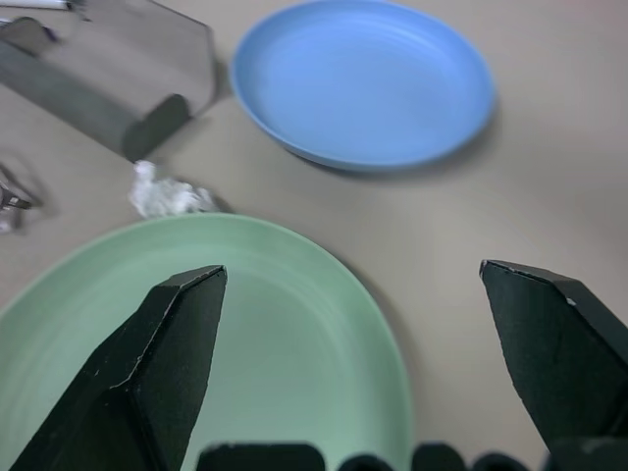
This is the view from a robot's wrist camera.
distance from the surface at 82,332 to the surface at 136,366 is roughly 15.6 cm
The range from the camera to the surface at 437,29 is 31.7 cm.
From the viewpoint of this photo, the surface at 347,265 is 21.6 cm away.
